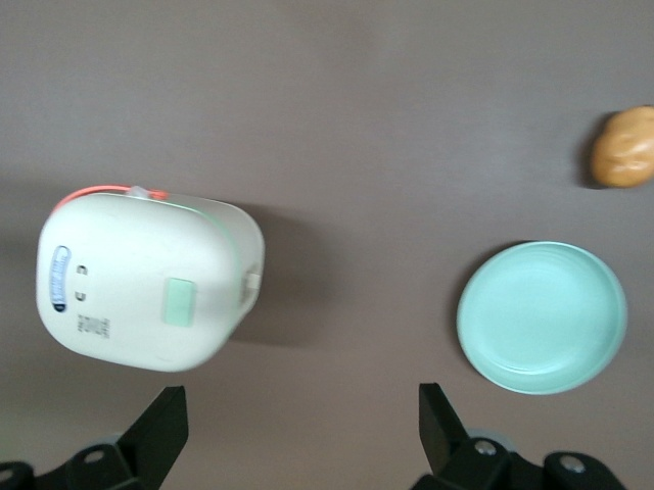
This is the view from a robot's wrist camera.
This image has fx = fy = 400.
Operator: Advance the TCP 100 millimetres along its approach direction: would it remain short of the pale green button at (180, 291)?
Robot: Yes
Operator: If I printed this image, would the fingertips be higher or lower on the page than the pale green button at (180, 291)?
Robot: Lower
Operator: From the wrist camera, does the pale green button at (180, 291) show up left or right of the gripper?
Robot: Left
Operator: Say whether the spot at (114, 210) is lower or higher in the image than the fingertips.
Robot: Higher
